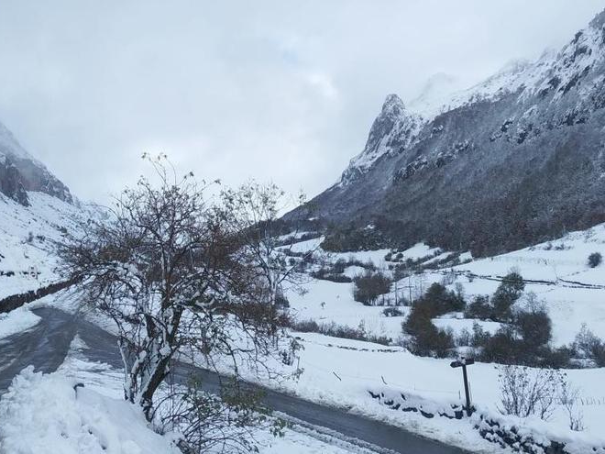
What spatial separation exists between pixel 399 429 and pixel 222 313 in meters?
8.89

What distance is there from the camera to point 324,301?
65944 millimetres

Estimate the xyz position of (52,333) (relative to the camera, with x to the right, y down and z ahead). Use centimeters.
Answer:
(-1225, 524, 2609)

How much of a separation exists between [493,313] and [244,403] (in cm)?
4346

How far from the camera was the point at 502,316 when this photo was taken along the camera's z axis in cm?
4608

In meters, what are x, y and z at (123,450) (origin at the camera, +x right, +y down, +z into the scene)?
(-2.08, 2.61, 6.14)

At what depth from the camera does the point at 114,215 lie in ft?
32.7

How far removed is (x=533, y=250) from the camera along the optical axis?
7132 centimetres

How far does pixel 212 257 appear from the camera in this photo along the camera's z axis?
8.96m

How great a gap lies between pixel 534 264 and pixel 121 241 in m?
62.3

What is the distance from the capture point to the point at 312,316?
54.2m

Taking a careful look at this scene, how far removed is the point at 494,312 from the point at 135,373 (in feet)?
144

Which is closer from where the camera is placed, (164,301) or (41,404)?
(41,404)

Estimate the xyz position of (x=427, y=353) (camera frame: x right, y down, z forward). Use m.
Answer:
(8.28, 8.37, 33.48)

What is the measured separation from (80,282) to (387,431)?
395 inches

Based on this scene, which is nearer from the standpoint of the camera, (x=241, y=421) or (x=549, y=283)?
(x=241, y=421)

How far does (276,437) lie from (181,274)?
5.59 m

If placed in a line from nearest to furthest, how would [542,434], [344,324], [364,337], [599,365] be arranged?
[542,434], [599,365], [364,337], [344,324]

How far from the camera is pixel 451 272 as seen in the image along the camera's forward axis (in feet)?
217

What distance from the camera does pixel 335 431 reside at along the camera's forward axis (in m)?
14.4

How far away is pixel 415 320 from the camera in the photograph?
44.0 meters

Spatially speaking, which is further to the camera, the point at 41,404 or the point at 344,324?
the point at 344,324

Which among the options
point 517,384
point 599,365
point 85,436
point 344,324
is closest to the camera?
point 85,436
